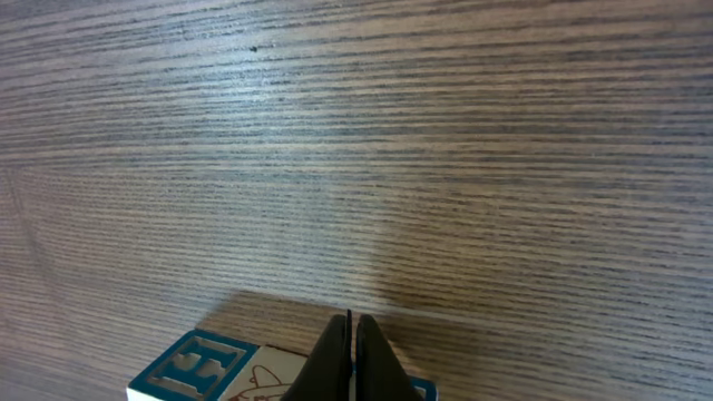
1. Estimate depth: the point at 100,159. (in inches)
5.0 inches
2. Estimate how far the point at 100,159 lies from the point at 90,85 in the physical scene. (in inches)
1.0 inches
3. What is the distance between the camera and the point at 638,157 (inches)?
3.0 inches
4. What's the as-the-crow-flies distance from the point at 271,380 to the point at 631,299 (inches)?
3.9 inches
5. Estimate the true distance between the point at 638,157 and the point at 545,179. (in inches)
0.7 inches
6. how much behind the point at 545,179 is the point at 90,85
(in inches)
1.3 inches
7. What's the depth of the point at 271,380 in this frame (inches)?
4.4 inches
